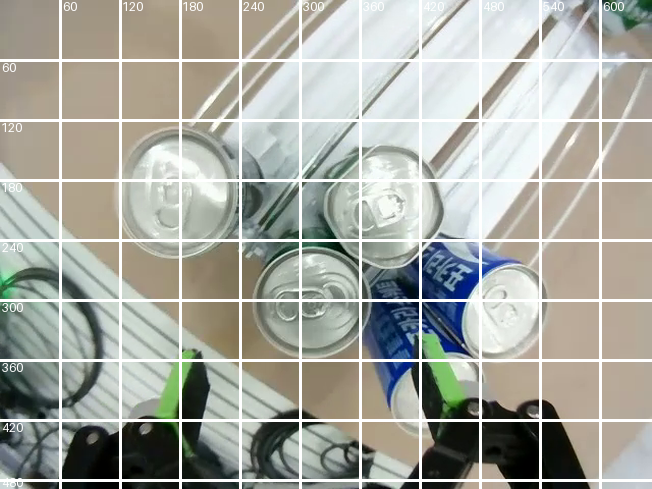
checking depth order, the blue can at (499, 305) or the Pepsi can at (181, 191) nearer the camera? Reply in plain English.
The nearer one is the Pepsi can.
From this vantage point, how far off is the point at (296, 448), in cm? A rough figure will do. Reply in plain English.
I'd estimate 49 cm.
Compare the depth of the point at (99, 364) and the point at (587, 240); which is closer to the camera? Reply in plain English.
The closer one is the point at (587, 240).
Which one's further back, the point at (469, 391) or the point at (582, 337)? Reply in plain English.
The more distant is the point at (582, 337).
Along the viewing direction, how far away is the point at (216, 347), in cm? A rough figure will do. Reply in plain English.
I'd say 31 cm.
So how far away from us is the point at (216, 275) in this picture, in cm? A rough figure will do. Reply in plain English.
The depth is 30 cm.
